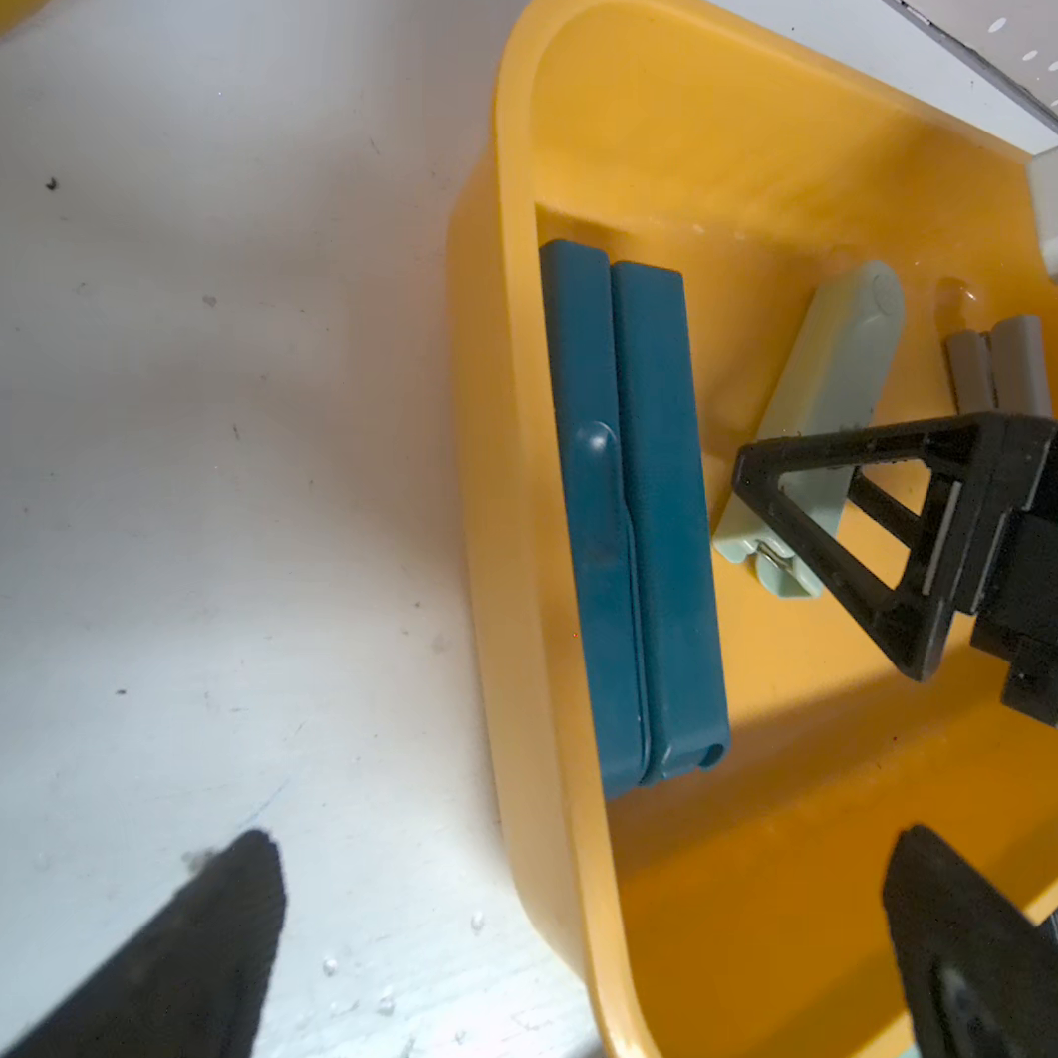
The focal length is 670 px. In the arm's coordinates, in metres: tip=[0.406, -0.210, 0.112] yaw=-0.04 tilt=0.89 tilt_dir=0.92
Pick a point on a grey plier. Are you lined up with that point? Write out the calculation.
Grey plier: pixel (995, 360)
Spot straight below the gripper: (368, 760)
Error right in the picture ≈ 0.281 m
Error up in the picture ≈ 0.150 m
Picture right, in the arm's axes = (cos(yaw), sin(yaw)) = (cos(-0.04), sin(-0.04)) = (0.999, -0.040)
Picture up, in the arm's axes = (-sin(yaw), cos(yaw)) = (0.040, 0.999)
Move = error right × picture right + error up × picture up = 0.281 × (0.999, -0.040) + 0.150 × (0.040, 0.999) = (0.287, 0.139) m
Goal = tip + move = (0.406, -0.210) + (0.287, 0.139) = (0.693, -0.071) m
Length of the move = √(0.287² + 0.139²) = 0.319 m
Lined up (within 0.02 m)? 0.319 ≥ 0.02, so no
